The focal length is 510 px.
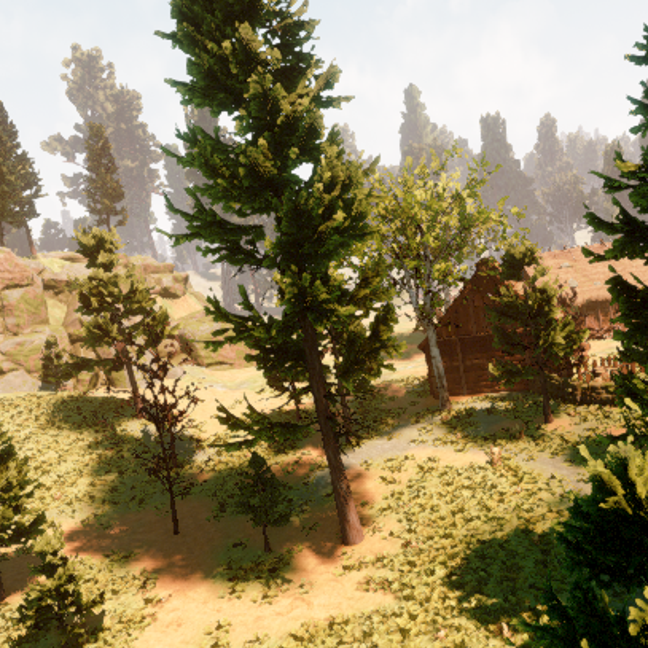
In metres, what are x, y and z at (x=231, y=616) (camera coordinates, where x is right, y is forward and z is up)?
(-2.71, 16.16, -8.93)

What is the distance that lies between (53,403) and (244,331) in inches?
863

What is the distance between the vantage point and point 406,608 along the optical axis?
1474 centimetres

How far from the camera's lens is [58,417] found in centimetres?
3176

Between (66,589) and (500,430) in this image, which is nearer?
(66,589)

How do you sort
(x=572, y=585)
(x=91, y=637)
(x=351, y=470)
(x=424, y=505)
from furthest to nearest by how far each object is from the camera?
(x=351, y=470) → (x=424, y=505) → (x=91, y=637) → (x=572, y=585)

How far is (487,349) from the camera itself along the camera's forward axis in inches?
1185

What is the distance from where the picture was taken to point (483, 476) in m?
19.9

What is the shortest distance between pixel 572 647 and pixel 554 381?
24.4m

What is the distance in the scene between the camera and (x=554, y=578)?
13.8 metres

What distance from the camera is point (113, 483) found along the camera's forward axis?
84.4 ft

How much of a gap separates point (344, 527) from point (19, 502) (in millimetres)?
10571

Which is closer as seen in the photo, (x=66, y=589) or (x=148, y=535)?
(x=66, y=589)

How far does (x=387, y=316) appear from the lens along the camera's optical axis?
19.3 metres

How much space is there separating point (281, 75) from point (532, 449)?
58.5 ft

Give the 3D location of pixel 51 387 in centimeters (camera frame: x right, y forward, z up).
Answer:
(-1912, 3900, -452)

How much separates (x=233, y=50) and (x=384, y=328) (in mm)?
10236

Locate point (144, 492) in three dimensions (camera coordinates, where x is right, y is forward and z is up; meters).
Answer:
(-8.19, 25.01, -7.84)

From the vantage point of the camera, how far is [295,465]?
25013mm

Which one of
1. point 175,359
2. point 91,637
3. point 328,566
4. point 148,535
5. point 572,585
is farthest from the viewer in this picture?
point 175,359

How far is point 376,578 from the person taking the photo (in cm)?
1633

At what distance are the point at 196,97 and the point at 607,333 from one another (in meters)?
36.5

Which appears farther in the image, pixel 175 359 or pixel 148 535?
pixel 175 359
